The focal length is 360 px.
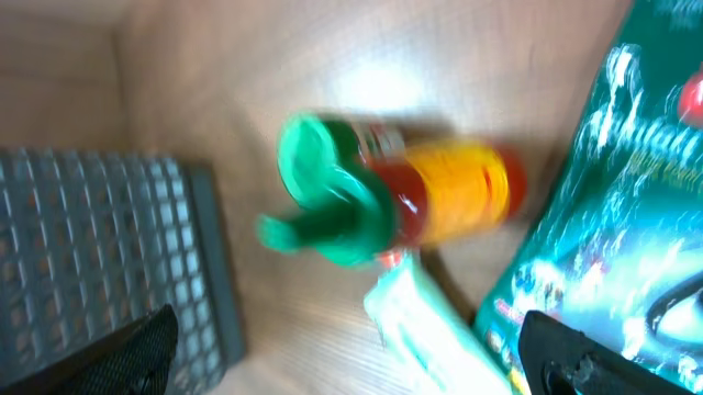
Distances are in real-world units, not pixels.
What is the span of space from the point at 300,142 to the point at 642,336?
23.0cm

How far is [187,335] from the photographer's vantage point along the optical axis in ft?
1.536

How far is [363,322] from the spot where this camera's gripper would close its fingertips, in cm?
27.6

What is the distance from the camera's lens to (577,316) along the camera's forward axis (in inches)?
8.22

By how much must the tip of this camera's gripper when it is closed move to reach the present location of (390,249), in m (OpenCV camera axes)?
(0.017, -0.014, 0.045)

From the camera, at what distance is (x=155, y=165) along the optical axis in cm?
47.7

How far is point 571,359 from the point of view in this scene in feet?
0.240

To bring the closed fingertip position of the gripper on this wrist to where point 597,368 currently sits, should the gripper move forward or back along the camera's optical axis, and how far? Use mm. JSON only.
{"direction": "back", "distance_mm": 29}

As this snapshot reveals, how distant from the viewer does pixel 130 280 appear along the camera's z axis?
1.396ft

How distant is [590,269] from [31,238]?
49.0 cm

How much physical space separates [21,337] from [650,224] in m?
0.514

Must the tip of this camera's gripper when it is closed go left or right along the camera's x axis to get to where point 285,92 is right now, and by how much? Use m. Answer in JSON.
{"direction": "left", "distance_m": 0.069}

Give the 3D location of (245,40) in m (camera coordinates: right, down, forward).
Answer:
(-0.123, -0.187, 0.425)

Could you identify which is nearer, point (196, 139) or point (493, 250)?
point (493, 250)

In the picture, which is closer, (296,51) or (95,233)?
(296,51)

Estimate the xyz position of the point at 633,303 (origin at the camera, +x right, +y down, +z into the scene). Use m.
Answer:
(0.153, 0.058, 0.189)

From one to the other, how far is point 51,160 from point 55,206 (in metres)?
0.053

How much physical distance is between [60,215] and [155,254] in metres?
0.109

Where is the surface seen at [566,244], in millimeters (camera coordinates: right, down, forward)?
(128, 28, 207)

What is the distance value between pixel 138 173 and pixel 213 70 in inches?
6.68

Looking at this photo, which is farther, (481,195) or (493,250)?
(493,250)

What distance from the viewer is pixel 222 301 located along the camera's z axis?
0.518m

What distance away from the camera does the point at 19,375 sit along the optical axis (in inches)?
13.33

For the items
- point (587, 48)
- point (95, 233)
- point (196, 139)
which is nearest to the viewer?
point (587, 48)

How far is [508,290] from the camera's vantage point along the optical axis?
9.21 inches

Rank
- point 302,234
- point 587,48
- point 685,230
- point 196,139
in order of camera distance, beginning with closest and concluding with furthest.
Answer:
1. point 302,234
2. point 685,230
3. point 587,48
4. point 196,139

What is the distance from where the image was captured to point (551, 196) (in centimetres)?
21.1
